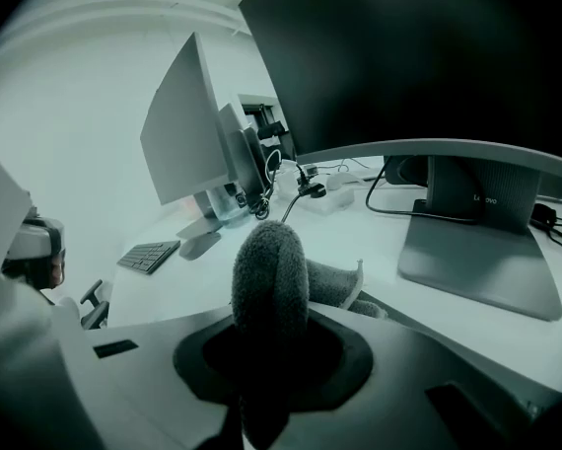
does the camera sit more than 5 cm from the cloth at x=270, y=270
Yes.
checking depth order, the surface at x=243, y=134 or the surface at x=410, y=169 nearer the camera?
surface at x=410, y=169
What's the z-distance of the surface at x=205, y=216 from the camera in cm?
54
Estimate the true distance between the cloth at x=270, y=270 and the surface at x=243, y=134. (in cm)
51
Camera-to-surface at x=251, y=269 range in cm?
6
